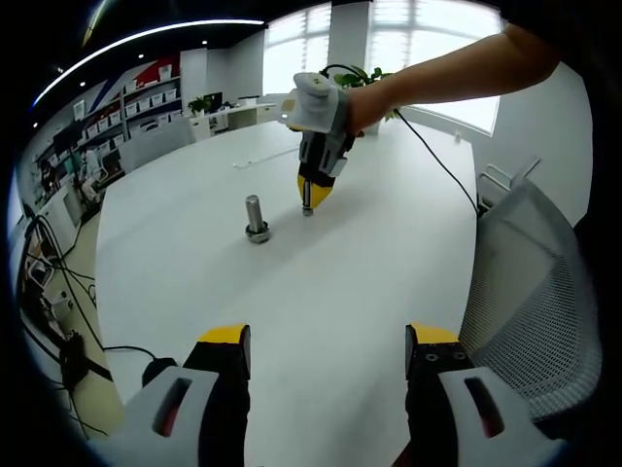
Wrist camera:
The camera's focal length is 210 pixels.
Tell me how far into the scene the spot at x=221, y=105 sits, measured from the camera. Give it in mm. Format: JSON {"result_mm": 2290}
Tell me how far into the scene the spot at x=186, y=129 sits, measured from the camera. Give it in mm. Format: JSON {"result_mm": 791}
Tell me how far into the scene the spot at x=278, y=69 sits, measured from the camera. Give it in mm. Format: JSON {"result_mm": 2841}
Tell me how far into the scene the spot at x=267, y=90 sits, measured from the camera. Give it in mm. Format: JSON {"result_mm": 3180}
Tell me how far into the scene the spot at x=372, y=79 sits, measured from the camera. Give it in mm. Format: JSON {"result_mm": 782}
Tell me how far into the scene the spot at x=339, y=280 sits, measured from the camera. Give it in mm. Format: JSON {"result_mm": 242}
